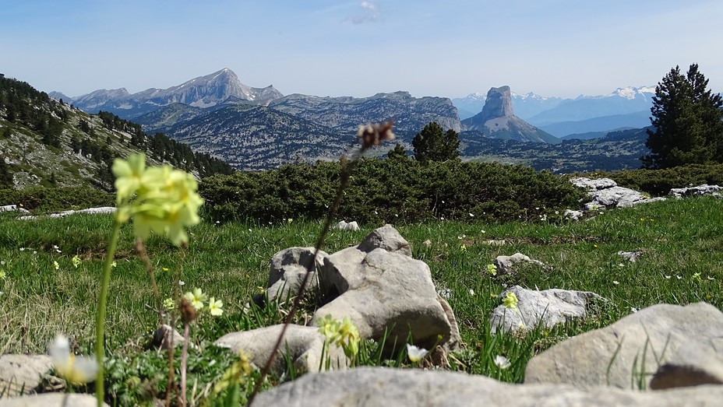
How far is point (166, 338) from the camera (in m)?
3.151
